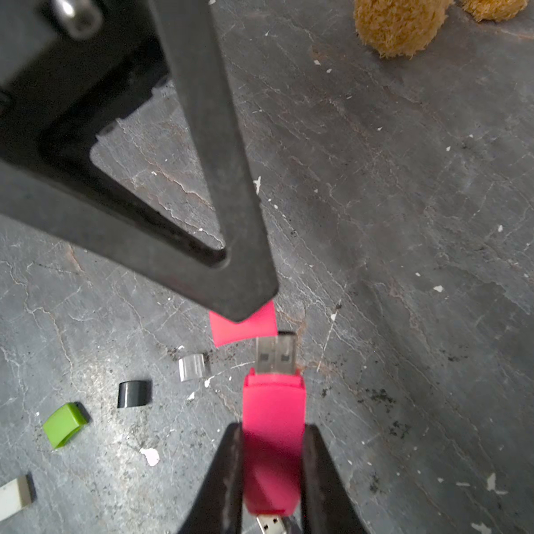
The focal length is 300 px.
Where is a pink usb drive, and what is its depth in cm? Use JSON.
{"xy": [274, 388], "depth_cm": 8.5}
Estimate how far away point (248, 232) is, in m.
0.069
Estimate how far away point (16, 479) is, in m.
0.177
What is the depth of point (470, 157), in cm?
24.6
